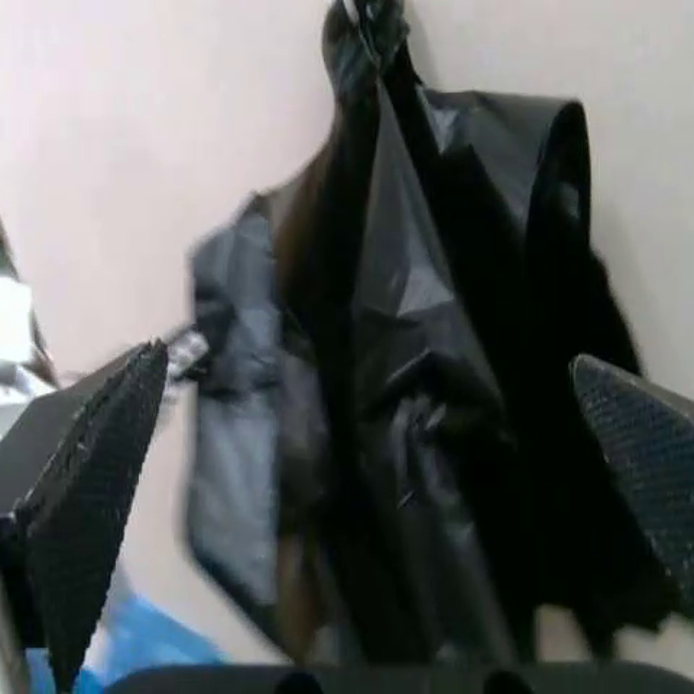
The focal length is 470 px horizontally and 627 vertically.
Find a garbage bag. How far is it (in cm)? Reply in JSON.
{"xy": [385, 383], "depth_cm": 37.6}
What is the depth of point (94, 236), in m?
0.570
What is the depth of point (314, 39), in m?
0.393
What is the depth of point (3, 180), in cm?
62.1
